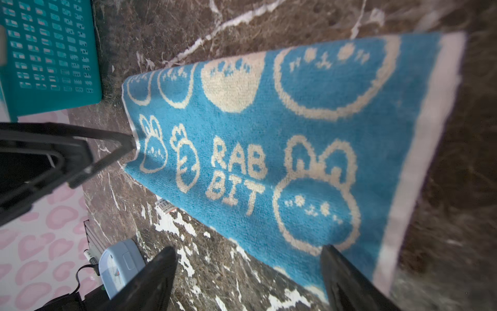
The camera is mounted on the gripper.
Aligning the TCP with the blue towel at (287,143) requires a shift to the right.
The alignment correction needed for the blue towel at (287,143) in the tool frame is 24 mm to the right and 48 mm up.
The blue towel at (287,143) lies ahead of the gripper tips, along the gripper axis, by 31 mm.
